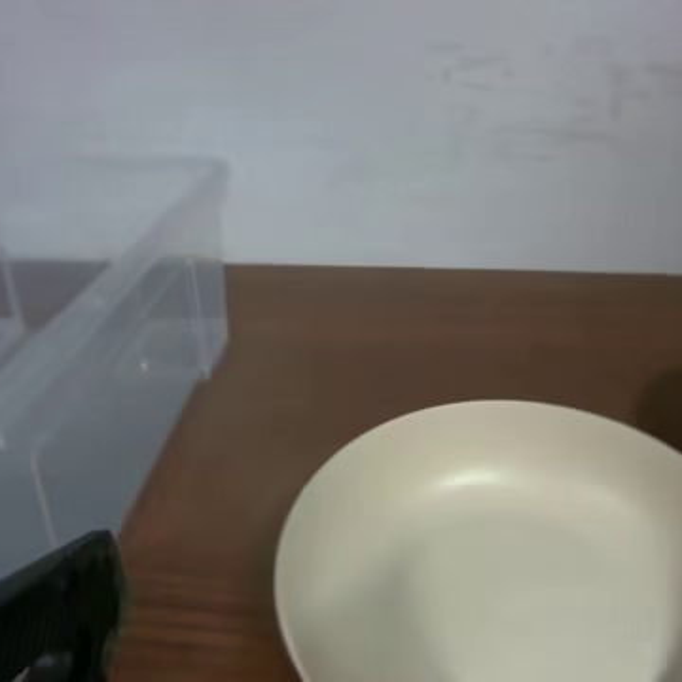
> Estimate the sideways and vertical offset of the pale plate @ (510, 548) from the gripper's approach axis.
right: 5 centimeters; down: 15 centimeters
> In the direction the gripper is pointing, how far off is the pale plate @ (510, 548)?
17 centimeters
